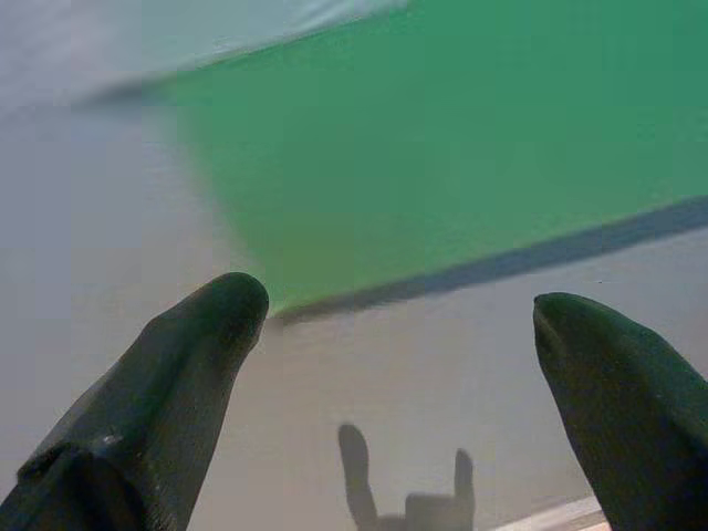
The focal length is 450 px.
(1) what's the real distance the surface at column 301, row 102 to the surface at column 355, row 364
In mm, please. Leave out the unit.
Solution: 132
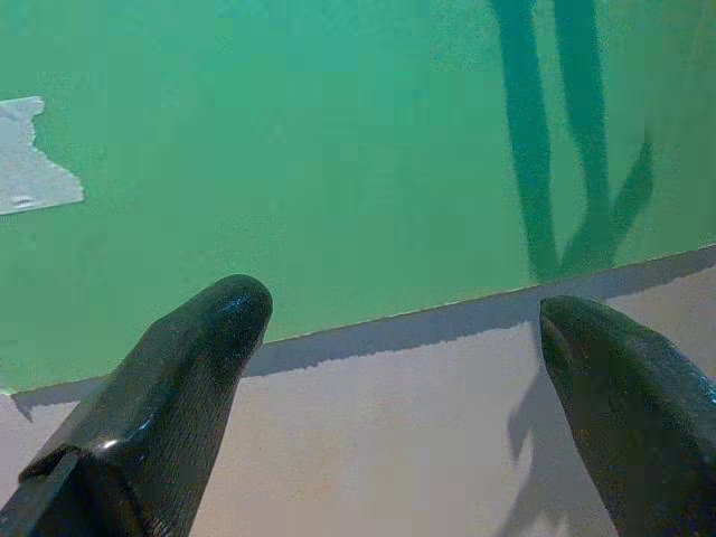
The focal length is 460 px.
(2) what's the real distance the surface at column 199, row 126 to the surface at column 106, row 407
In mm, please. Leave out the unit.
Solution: 162
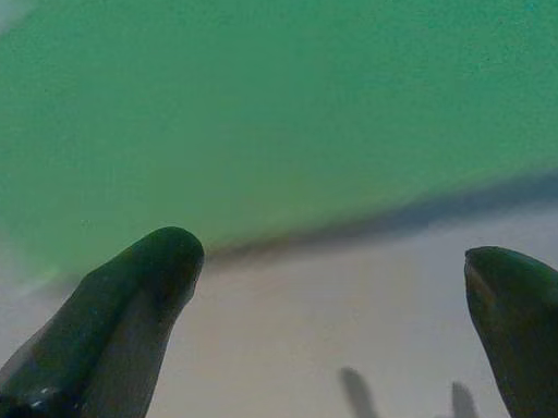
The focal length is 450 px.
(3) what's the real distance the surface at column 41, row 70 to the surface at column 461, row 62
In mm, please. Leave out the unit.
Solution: 117
